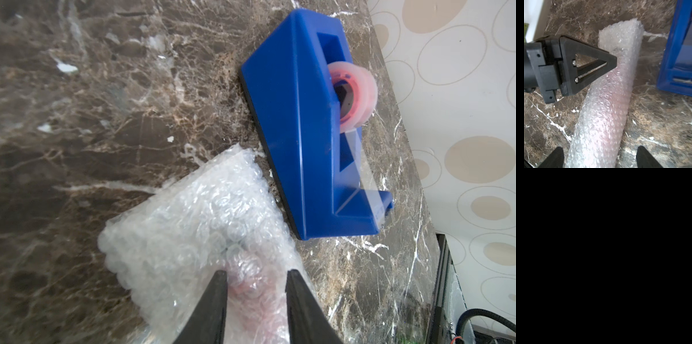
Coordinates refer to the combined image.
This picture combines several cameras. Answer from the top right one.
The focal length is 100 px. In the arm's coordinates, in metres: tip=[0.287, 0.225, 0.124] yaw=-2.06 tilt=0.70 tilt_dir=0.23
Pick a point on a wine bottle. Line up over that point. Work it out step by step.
Wine bottle: pixel (614, 84)
Going straight down, the gripper lands at: (630, 124)
Gap right in the picture ≈ -0.014 m
Gap up in the picture ≈ 0.066 m
Picture right, in the arm's axes = (cos(yaw), sin(yaw)) = (cos(-2.06), sin(-2.06)) = (-0.470, -0.883)
Picture up, in the arm's axes = (-sin(yaw), cos(yaw)) = (0.883, -0.470)
Move = gap right * picture right + gap up * picture up = -0.014 * (-0.470, -0.883) + 0.066 * (0.883, -0.470) = (0.065, -0.019) m
New position = tip + move = (0.287, 0.225) + (0.065, -0.019) = (0.352, 0.206) m
Distance to move = sqrt(0.065^2 + (-0.019)^2) = 0.068 m
Lined up before the move (within 0.02 m)? 0.068 >= 0.02, so no
